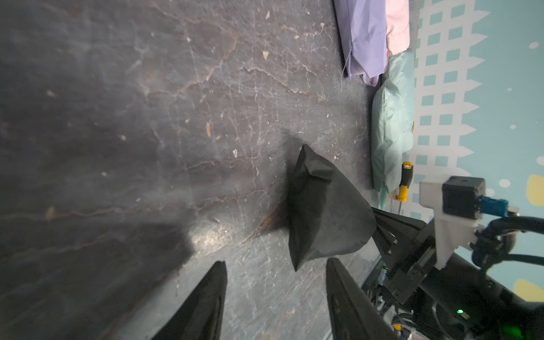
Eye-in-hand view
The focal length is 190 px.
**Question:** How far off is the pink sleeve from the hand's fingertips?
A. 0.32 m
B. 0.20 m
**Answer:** A. 0.32 m

